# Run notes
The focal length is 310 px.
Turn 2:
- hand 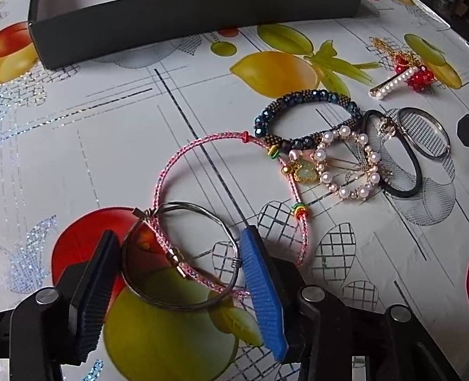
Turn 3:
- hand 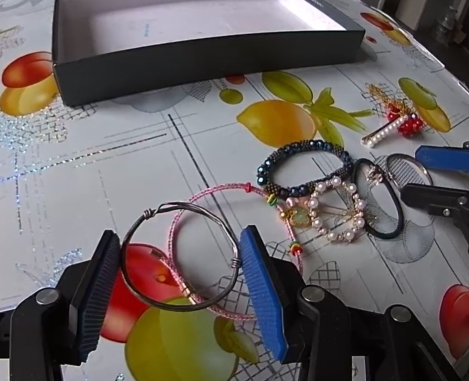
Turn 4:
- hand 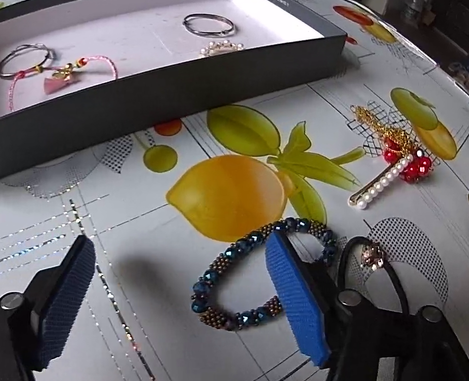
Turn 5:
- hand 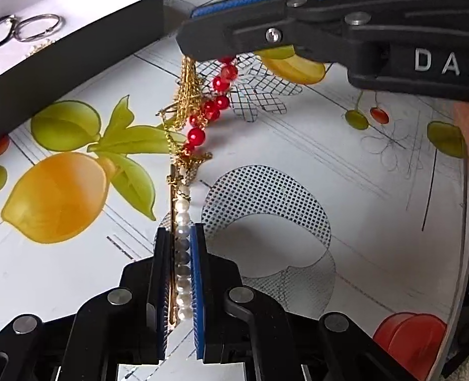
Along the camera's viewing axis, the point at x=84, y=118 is 6.5 inches out.
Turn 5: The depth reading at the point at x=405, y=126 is 8.4 inches.
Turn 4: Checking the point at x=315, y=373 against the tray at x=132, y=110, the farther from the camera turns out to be the tray at x=132, y=110.
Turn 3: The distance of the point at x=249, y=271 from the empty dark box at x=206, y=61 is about 6.8 inches.
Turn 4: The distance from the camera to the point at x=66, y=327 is 3.1 inches.
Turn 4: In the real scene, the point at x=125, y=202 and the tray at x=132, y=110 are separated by 2.0 inches, point to point.
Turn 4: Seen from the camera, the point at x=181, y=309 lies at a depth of 4.8 inches.
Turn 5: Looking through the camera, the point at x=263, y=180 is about 6.5 inches away.
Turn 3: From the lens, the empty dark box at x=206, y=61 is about 8.7 inches away.
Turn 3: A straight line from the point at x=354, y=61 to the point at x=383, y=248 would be 8.7 inches long.
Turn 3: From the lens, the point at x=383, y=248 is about 7.0 inches away.
